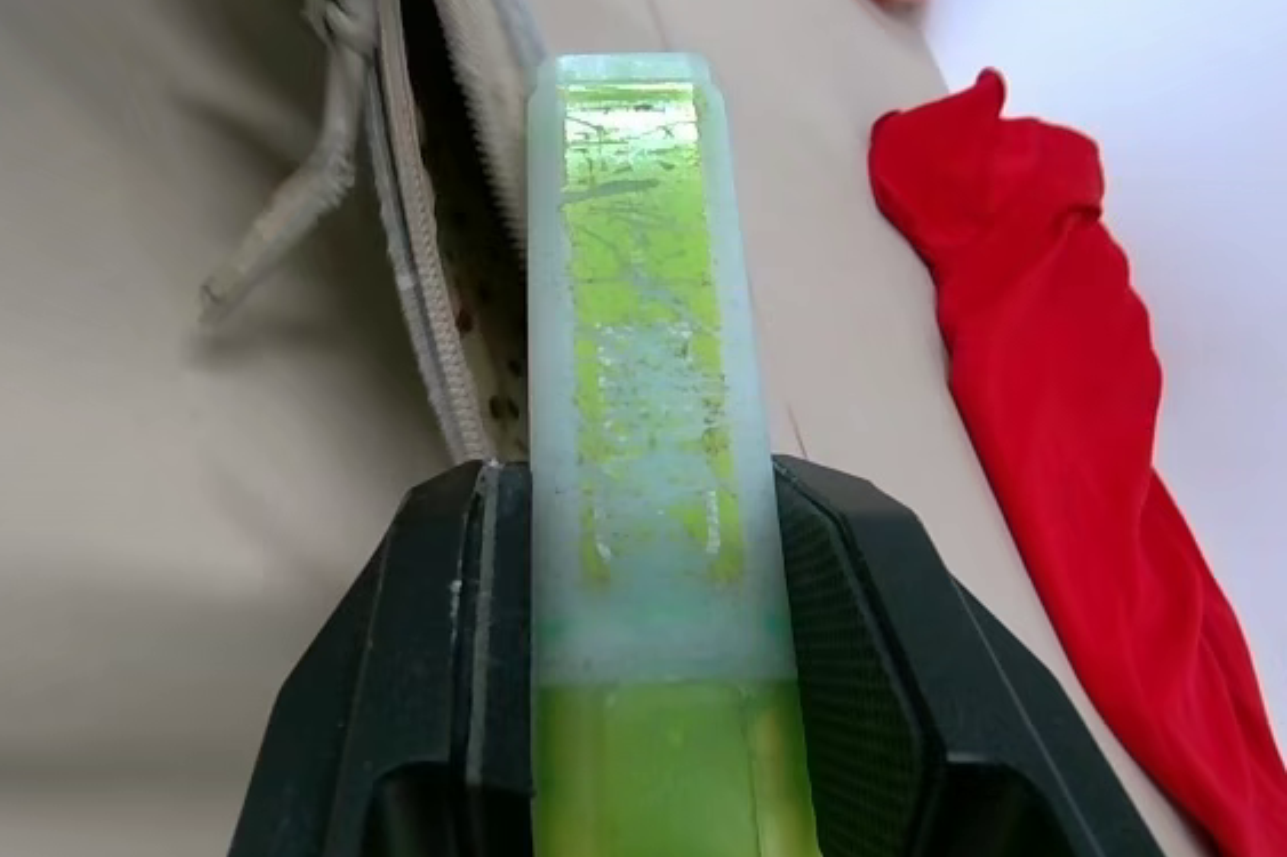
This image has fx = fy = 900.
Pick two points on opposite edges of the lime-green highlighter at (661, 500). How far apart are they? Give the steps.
Actual size ≈ 2.3 cm
Edge pixels: (531, 507), (774, 495)
Size in pixels = √((774 - 531)² + (507 - 495)²) = 243 px
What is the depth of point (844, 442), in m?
0.323
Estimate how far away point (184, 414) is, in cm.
15.4
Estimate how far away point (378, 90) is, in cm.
13.4
